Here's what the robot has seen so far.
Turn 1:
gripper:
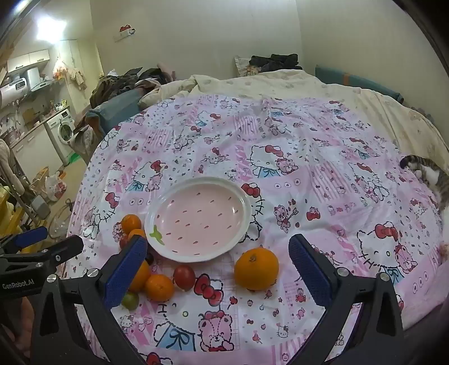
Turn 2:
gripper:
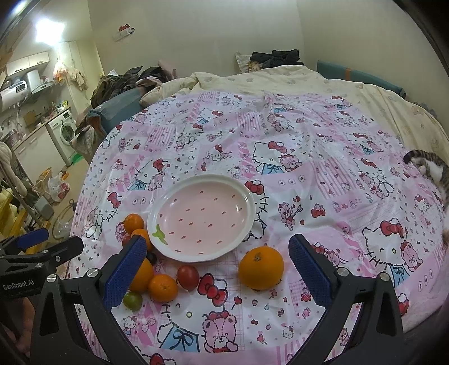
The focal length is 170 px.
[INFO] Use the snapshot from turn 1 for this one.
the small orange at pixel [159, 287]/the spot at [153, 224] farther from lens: The spot at [153, 224]
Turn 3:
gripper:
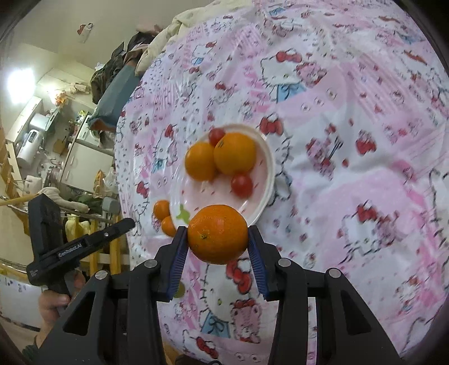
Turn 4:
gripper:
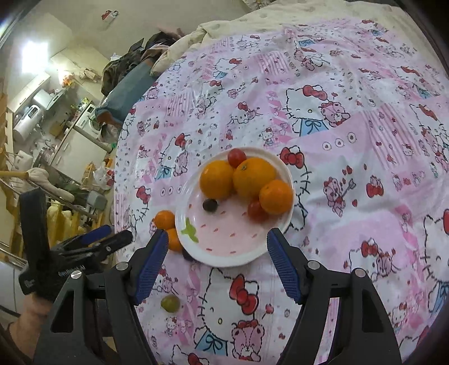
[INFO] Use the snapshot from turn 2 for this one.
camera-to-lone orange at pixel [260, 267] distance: 19 cm
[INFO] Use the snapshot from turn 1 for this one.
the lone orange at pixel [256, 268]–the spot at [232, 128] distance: 45 cm
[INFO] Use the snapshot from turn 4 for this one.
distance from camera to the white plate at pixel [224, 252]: 23 cm
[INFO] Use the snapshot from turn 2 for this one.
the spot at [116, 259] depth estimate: 8 cm
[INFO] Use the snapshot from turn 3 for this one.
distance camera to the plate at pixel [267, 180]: 21 cm
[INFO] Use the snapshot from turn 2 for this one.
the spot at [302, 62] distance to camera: 112 cm
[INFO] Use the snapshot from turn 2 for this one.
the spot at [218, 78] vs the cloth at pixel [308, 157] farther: The spot at [218, 78]
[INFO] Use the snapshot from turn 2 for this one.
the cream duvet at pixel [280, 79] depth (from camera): 98 cm
